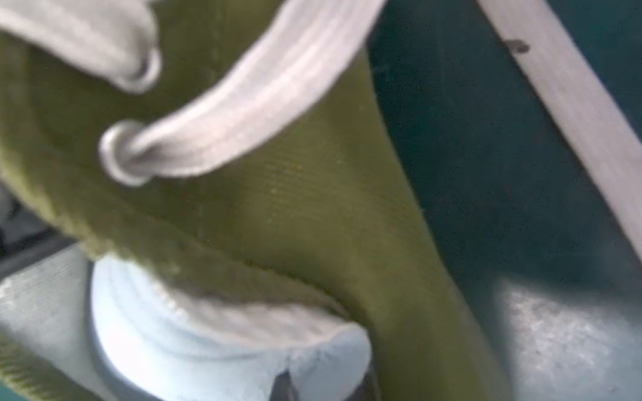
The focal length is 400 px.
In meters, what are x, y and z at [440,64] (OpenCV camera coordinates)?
(0.034, -0.037, 0.117)

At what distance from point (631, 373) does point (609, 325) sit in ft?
0.045

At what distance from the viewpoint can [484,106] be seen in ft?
0.382

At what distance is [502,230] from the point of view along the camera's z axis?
0.123m

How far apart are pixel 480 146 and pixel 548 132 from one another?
0.017 meters

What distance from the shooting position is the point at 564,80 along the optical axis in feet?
0.352

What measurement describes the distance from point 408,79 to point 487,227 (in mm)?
47

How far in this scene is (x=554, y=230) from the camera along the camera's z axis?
0.390 feet

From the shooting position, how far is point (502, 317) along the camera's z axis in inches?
5.11

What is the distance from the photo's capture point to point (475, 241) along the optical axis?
127 mm

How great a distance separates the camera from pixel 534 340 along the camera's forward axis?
128 millimetres

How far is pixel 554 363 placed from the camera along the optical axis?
0.418 ft

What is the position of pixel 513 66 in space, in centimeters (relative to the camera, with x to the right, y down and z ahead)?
(5.2, -3.4, 11.1)

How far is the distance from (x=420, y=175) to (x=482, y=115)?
2.4 centimetres

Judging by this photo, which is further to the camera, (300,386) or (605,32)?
(605,32)

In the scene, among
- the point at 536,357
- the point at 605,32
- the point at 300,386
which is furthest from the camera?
the point at 536,357

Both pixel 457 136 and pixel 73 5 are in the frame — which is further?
pixel 457 136
